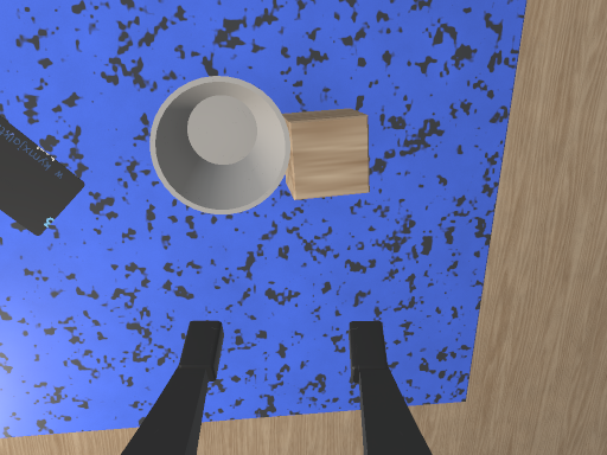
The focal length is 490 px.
the card at (32, 181) depth value (millimetres)	345
depth of the block at (327, 153) (millimetres)	318
the cup at (219, 145) to the spot at (532, 405) dist (millimetres)	1363
sensor-to-cup at (219, 145) distance (millimetres)	353
distance between the block at (327, 153) and the card at (32, 181) (millimetres)	207
the spot at (532, 405) compared to the spot at (19, 428), nearer	spot at (19, 428)
